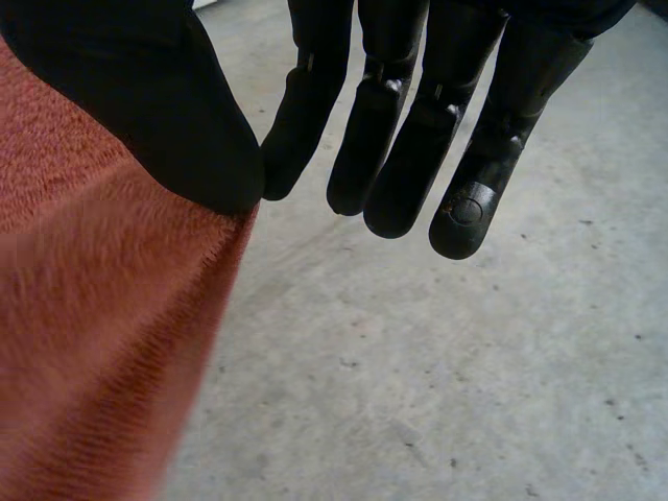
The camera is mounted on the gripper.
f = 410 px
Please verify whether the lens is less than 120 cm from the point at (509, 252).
yes
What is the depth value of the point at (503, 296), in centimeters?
Close to 66.1 cm.
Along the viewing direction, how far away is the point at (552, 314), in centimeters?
Somewhere near 65.9 cm.
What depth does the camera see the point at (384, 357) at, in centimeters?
Roughly 59.7 cm.
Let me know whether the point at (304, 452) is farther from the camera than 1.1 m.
no
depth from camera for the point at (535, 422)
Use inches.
22.9 in from the camera.
